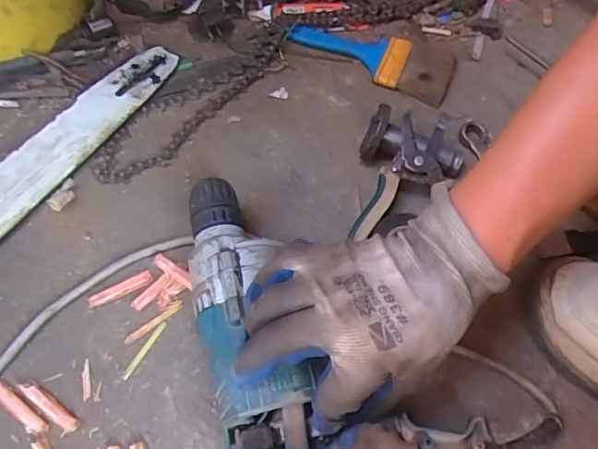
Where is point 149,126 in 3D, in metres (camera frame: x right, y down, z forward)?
(-0.147, -0.097, 0.534)

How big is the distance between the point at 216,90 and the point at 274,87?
61 mm

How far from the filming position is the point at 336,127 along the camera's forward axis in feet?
1.796

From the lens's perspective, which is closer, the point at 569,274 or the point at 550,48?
the point at 569,274

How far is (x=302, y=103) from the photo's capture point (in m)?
0.568

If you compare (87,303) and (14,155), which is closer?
(87,303)

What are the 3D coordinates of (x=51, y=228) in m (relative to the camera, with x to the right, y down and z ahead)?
(-0.212, 0.004, 0.462)

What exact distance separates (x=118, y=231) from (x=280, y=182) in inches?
5.93

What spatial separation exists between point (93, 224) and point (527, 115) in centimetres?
35.1

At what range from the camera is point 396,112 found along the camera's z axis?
0.563m

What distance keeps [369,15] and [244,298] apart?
0.430m

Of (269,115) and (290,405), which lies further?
(269,115)

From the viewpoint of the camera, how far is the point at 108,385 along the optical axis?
0.393 metres

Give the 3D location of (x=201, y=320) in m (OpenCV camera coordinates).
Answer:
(-0.067, 0.066, 0.371)

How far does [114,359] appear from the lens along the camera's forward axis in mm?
404

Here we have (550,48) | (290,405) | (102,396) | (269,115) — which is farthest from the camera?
(550,48)

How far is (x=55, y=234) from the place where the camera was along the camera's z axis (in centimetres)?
45.9

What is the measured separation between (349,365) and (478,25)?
50.7cm

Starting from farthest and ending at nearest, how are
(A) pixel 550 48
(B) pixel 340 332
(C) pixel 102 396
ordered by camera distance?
(A) pixel 550 48
(C) pixel 102 396
(B) pixel 340 332

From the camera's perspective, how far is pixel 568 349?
405 millimetres

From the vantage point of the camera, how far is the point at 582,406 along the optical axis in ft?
1.340

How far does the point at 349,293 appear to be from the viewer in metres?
0.297

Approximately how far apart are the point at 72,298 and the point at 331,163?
25.8cm
